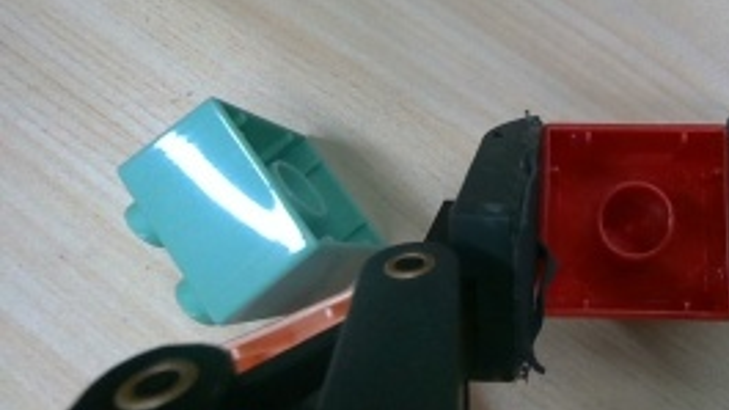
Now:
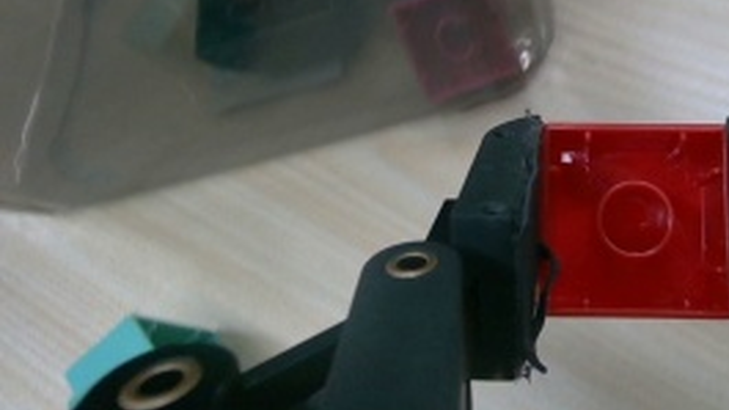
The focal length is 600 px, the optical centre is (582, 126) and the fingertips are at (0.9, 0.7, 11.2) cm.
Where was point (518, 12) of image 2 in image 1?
out of view
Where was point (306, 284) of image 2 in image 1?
[436, 88]
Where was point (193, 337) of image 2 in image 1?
[285, 139]
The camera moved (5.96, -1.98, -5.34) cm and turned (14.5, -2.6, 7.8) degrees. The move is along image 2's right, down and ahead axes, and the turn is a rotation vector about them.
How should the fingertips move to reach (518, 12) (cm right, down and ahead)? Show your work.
Match in image 1: out of view, so can't triangulate
Depth by eye: about 18.4 cm
Right of the camera = (x - centre x) * depth / focal length = (518 - 582) * 18.4 / 600 = -2.0 cm
Down from the camera = (y - centre y) * depth / focal length = (12 - 126) * 18.4 / 600 = -3.5 cm
From the fingertips = (right, down, depth) - fingertips = (-2.0, -3.5, 18.4) - (0.9, 0.7, 11.2) = (-2.9, -4.2, 7.2) cm
Is that point where the fingertips would close? no
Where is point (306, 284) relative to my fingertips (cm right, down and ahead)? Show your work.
Match in image 1: (436, 88)
Lens distortion: small
With the camera's turn undone = (436, 88) rotated by (-14.5, 2.6, -7.8) degrees = (469, 259)
Parallax in x = 469 - 306 = 163 px
Pixels from centre = 469 - 582 = -113 px
Depth = (focal length * move right - pixels from centre * move ahead) / parallax = (600 * 5.96 - (-113) * (-5.34)) / 163 = (3576 - 603.42) / 163 = 2972.58 / 163 = 18.2 cm
Right of the camera = (x - centre x) * depth / focal length = (306 - 582) * 18.2 / 600 = -8.4 cm
Down from the camera = (y - centre y) * depth / focal length = (284 - 126) * 18.2 / 600 = 4.8 cm
From the fingertips = (right, down, depth) - fingertips = (-8.4, 4.8, 18.2) - (0.9, 0.7, 11.2) = (-9.3, 4.1, 7.0) cm
Is that point where the fingertips would close? no
